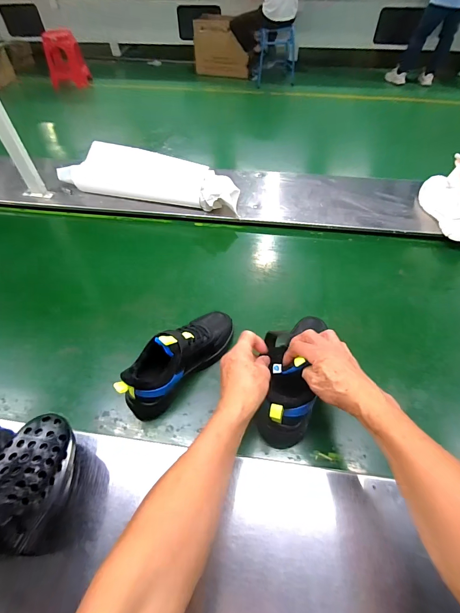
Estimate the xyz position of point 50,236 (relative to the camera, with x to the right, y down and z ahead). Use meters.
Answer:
(-0.500, -0.199, 0.868)

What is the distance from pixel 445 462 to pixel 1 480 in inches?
18.50

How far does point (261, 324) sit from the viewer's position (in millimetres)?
677

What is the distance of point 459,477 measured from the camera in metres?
0.31

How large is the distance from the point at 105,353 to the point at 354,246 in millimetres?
635

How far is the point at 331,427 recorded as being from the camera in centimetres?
57.1

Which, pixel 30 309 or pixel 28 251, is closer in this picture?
pixel 30 309

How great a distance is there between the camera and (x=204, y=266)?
751 mm

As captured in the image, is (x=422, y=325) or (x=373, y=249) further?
(x=373, y=249)

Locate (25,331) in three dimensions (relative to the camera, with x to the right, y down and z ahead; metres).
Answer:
(-0.405, 0.047, 0.623)

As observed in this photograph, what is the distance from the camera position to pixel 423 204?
0.84m

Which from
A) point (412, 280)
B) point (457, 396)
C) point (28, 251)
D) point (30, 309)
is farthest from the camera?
point (28, 251)

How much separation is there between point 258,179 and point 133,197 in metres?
0.38

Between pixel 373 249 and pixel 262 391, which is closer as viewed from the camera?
pixel 262 391

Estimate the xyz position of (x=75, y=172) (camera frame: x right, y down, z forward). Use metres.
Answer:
(-0.434, -0.379, 0.865)

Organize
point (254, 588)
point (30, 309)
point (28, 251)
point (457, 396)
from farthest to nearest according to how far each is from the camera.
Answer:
point (28, 251) > point (30, 309) > point (457, 396) > point (254, 588)

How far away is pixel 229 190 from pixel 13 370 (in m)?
0.61

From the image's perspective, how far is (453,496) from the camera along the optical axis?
0.30m

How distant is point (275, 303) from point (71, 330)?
0.43m

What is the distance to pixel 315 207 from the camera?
0.85m

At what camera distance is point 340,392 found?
1.350 feet

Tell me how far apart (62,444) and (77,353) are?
0.782 ft

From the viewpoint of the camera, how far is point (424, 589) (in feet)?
1.25
